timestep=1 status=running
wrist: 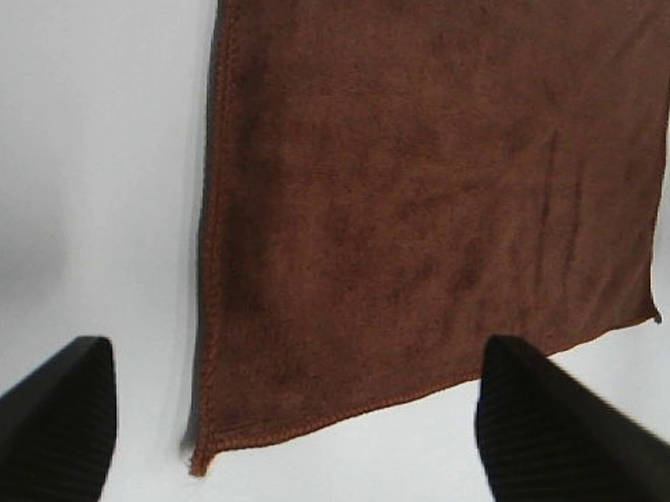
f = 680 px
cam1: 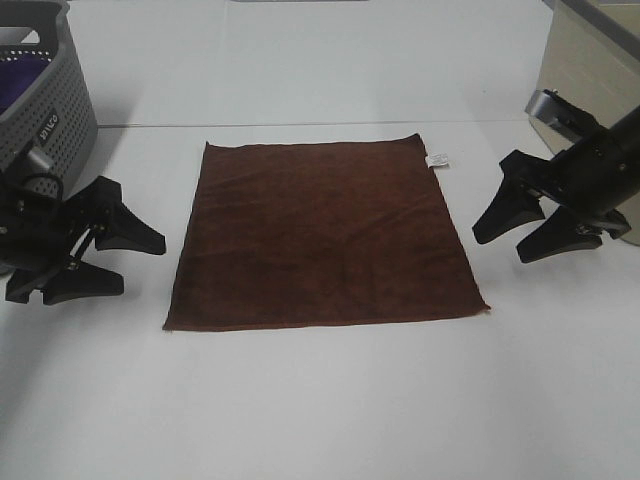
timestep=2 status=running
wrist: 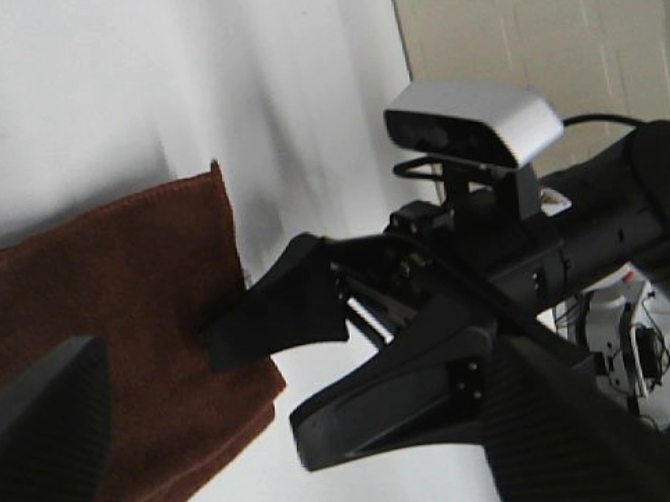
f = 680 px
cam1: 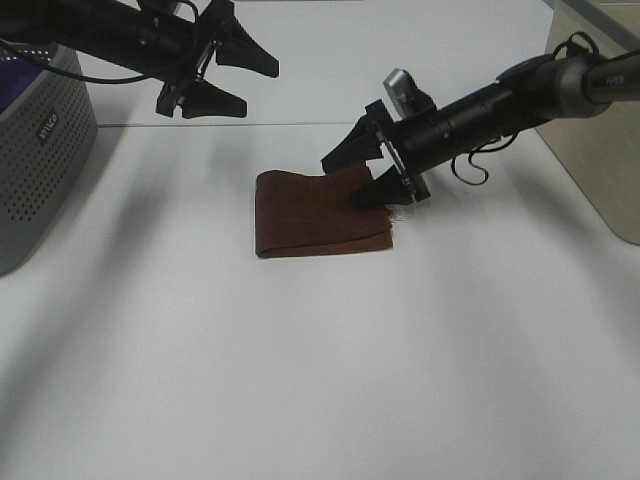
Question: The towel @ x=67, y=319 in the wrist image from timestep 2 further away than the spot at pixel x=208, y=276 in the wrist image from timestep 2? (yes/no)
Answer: No.

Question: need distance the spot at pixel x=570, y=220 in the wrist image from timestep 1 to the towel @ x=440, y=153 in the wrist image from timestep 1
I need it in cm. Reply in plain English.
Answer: Going straight from the spot at pixel x=570, y=220 in the wrist image from timestep 1 to the towel @ x=440, y=153 in the wrist image from timestep 1 covers 11.7 cm.

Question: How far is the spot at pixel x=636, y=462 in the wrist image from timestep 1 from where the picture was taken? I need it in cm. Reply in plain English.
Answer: Measured from the camera, the spot at pixel x=636, y=462 in the wrist image from timestep 1 is 8.3 cm away.

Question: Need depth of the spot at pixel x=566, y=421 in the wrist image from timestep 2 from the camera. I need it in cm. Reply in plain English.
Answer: Seen from the camera, the spot at pixel x=566, y=421 in the wrist image from timestep 2 lies at a depth of 9.5 cm.

